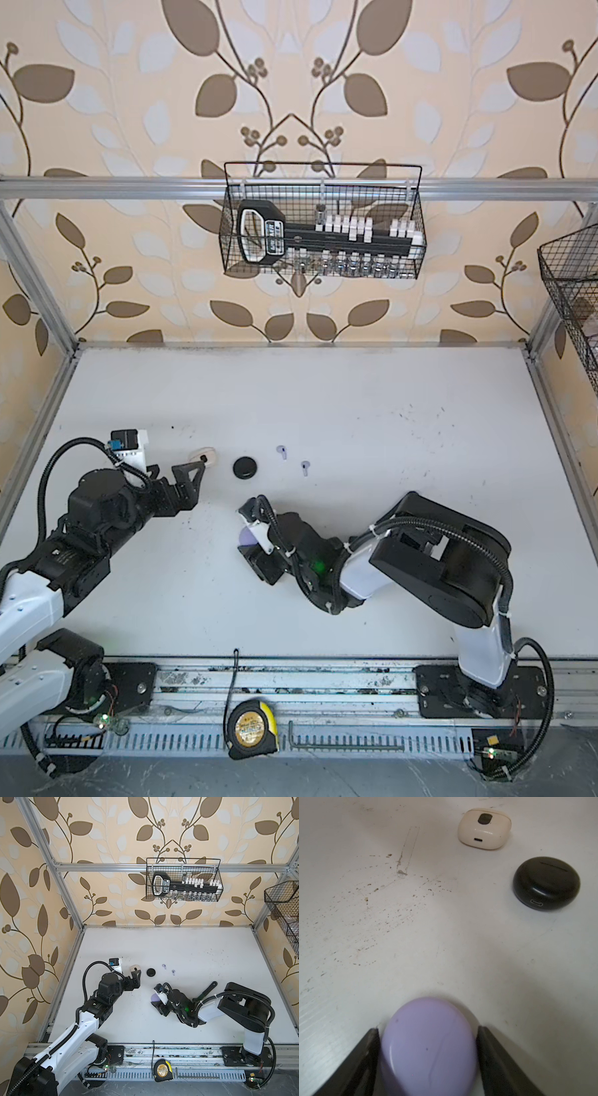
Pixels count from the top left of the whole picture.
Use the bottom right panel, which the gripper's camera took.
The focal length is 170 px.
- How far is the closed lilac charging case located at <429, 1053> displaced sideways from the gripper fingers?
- Right 0.2 centimetres.
